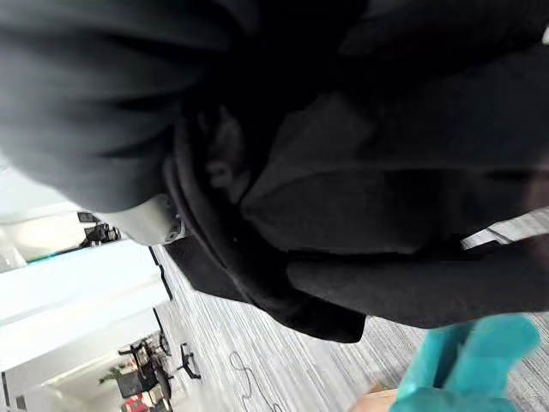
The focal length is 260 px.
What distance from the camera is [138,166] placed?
67 millimetres

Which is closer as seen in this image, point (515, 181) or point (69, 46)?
point (69, 46)

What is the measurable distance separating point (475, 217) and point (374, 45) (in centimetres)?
6.0

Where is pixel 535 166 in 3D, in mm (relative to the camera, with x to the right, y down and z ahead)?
(68, -13, 65)

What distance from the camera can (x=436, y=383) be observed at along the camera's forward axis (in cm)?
11.6

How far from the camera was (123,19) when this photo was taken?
4.2cm

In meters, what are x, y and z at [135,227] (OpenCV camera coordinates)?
(-0.042, 0.003, 0.083)

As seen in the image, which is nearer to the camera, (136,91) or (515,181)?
(136,91)

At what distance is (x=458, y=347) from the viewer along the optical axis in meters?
0.117

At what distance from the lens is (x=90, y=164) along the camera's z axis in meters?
0.064

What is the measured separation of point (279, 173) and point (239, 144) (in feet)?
0.049

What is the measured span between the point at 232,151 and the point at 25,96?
0.144 feet

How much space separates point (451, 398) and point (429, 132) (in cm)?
11.0

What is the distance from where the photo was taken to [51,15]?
0.127 feet

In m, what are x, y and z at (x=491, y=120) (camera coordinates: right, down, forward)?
(0.059, -0.025, 0.067)

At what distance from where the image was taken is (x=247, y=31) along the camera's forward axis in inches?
2.31

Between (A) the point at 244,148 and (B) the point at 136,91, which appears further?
(A) the point at 244,148

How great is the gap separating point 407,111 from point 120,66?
73 millimetres

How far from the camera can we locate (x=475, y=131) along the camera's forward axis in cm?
6.9

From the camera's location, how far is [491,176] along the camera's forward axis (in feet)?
0.238

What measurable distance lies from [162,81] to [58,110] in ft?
0.071
